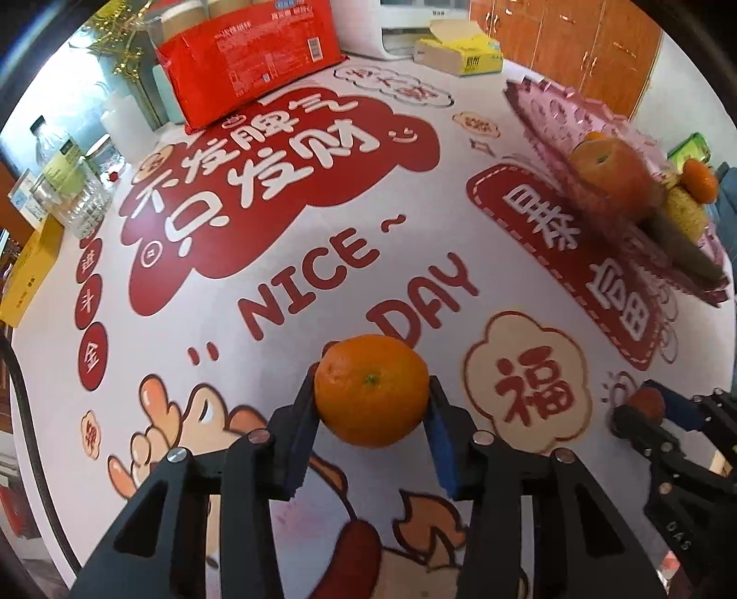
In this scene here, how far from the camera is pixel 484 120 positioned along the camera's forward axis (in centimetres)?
24.5

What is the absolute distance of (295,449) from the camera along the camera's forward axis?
73 mm

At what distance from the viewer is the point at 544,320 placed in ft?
0.49

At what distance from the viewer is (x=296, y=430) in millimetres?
78

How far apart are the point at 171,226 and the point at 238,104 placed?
21.4cm

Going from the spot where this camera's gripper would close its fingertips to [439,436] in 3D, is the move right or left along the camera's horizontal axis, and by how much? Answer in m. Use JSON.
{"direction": "right", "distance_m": 0.023}

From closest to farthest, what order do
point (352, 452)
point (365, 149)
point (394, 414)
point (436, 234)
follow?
point (394, 414) < point (352, 452) < point (436, 234) < point (365, 149)

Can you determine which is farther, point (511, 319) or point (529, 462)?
point (511, 319)

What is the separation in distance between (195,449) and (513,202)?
0.28 metres

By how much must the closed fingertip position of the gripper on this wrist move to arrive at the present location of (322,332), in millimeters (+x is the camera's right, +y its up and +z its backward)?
(-24, 24, -23)

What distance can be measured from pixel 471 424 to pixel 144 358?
201 millimetres

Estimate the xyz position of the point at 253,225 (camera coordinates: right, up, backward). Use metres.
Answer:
(-0.083, 0.064, -0.190)

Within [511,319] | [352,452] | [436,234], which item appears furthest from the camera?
[436,234]

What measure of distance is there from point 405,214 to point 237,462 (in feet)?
0.57

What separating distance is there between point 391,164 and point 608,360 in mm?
221

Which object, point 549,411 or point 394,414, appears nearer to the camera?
point 394,414

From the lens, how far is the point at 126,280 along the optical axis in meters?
0.18

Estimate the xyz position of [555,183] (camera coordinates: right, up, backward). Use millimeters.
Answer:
(176, 120, -201)

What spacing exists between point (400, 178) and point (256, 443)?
7.94 inches

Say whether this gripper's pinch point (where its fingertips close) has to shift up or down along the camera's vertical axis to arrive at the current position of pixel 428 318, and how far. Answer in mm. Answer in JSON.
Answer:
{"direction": "up", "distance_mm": 32}

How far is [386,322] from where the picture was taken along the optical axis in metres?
0.15

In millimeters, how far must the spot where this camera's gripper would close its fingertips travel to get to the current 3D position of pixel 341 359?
39

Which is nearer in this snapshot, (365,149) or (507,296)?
(507,296)

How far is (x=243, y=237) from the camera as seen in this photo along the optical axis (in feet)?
0.61

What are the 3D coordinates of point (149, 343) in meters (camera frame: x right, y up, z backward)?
(-0.152, -0.021, -0.155)

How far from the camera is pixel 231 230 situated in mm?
189

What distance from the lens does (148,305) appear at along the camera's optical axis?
16.8cm
